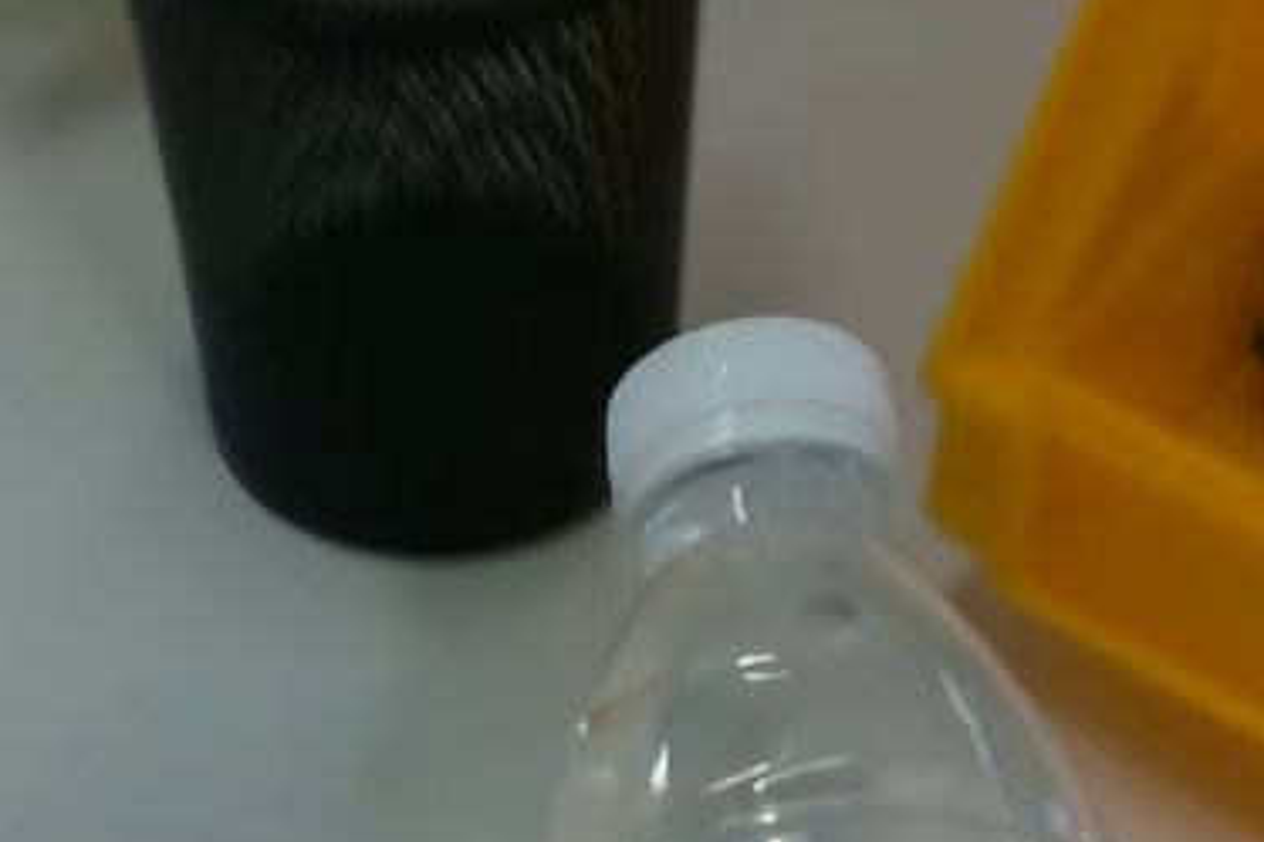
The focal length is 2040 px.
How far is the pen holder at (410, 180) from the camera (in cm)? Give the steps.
Real span ≈ 7.4 cm
Opposite edges: (167, 180), (687, 180)
Span in pixels = 687 - 167 = 520 px
Depth = focal length × real span / span in pixels = 2040 × 7.4 / 520 = 29.0 cm
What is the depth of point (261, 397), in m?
0.310
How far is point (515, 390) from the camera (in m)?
0.299
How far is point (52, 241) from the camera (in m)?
0.376
